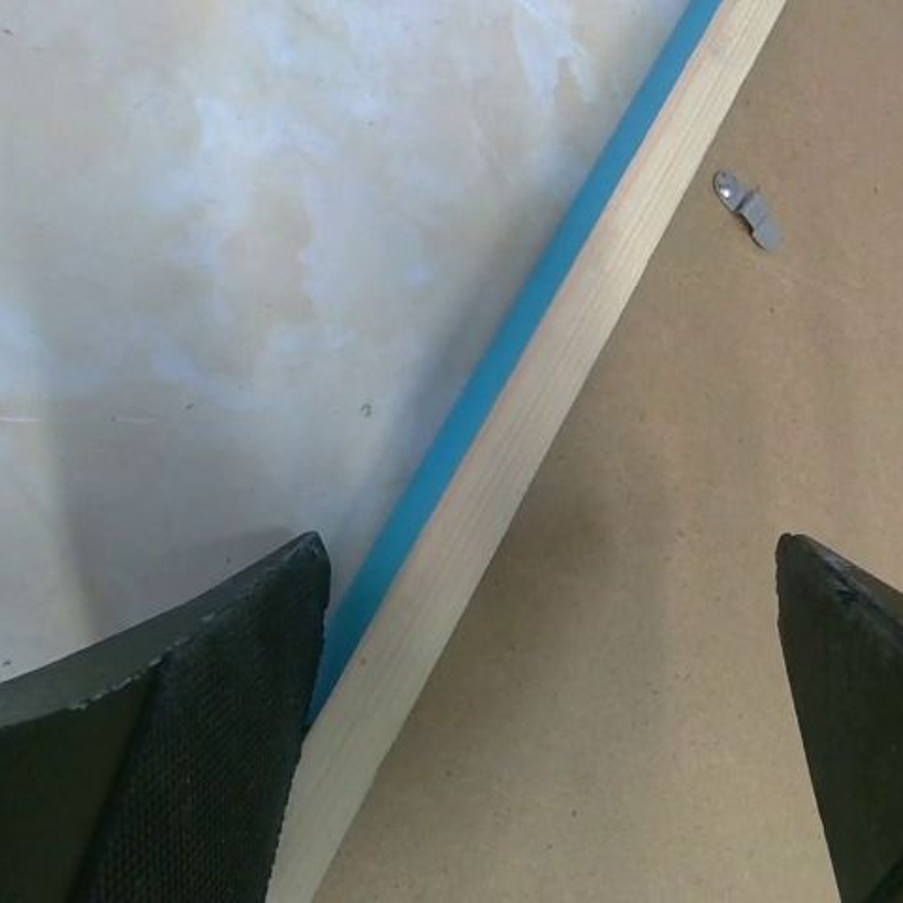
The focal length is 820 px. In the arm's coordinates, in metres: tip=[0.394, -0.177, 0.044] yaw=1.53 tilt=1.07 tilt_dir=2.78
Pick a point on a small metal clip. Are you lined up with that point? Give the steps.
Small metal clip: at (742, 198)
Going straight down, the gripper lands at: (494, 555)
Offset right in the picture ≈ 0.067 m
Offset up in the picture ≈ 0.092 m
Picture right, in the arm's axes = (cos(yaw), sin(yaw)) = (cos(1.53), sin(1.53)) = (0.041, 0.999)
Picture up, in the arm's axes = (-sin(yaw), cos(yaw)) = (-0.999, 0.041)
Move = offset right × picture right + offset up × picture up = 0.067 × (0.041, 0.999) + 0.092 × (-0.999, 0.041) = (-0.089, 0.071) m
Target = tip + move = (0.394, -0.177) + (-0.089, 0.071) = (0.305, -0.106) m
Distance to move = √((-0.089)² + 0.071²) = 0.114 m
Lined up (within 0.02 m)? 0.114 ≥ 0.02, so no
